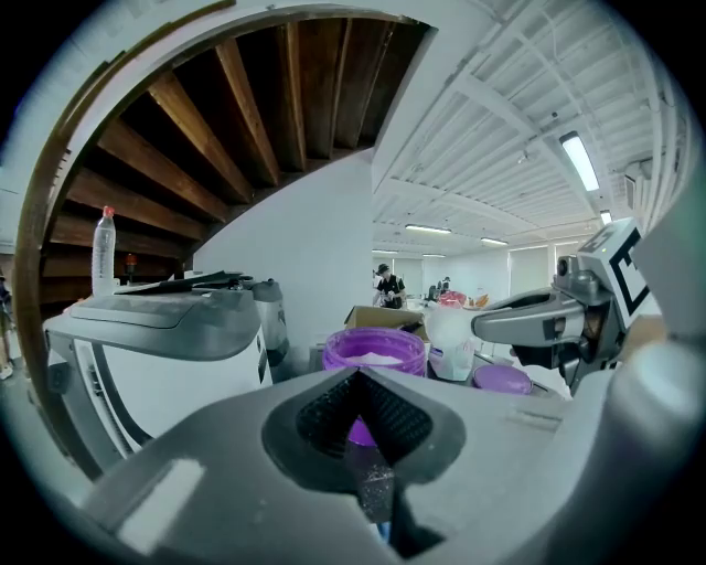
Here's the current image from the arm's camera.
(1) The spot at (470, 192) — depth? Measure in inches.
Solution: 85.4 in
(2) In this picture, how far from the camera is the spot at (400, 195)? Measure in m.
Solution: 2.260 m
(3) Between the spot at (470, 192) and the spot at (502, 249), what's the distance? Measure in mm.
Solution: 3737 mm
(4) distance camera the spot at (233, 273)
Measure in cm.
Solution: 40.1 cm
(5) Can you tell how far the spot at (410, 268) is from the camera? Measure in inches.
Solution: 187.5 in
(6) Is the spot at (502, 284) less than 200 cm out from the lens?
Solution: No
